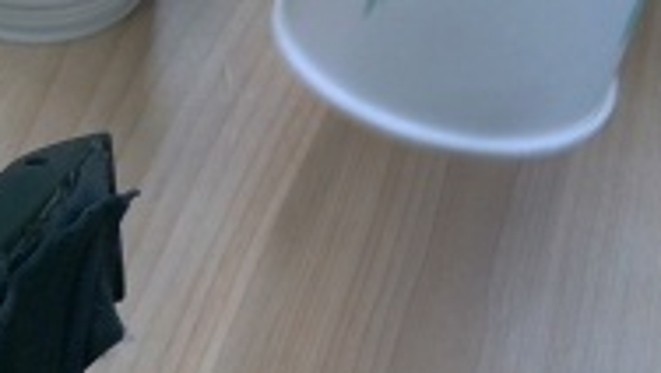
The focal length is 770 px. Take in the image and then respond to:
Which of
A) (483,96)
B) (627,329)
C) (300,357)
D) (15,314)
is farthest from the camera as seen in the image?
(627,329)

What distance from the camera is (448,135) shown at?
13.6 centimetres

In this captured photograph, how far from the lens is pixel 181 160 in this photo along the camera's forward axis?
0.205m

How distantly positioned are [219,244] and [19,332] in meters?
0.126

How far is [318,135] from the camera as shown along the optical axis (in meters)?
0.219

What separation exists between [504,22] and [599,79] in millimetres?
27

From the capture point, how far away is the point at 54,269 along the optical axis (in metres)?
0.077

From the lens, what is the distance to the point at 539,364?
8.12 inches

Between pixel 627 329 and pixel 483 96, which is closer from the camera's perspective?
pixel 483 96

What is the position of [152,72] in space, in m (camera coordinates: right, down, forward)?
(-0.050, -0.032, 0.214)

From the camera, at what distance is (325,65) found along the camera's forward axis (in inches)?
5.40

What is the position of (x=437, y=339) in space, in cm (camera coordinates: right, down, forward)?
(2.8, 4.0, 20.2)

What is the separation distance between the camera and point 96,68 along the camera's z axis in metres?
0.210

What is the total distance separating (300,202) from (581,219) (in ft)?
0.283

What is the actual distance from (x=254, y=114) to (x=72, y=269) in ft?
0.458

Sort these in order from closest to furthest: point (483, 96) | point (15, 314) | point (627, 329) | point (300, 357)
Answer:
point (15, 314) → point (483, 96) → point (300, 357) → point (627, 329)

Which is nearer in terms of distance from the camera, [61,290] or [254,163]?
[61,290]

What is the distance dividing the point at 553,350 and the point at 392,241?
0.174 feet

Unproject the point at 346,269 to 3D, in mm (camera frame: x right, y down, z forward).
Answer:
(4, 22, 204)

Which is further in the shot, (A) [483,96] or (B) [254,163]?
(B) [254,163]

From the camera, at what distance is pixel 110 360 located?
0.589 feet

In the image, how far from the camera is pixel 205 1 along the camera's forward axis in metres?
0.229

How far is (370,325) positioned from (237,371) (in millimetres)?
37
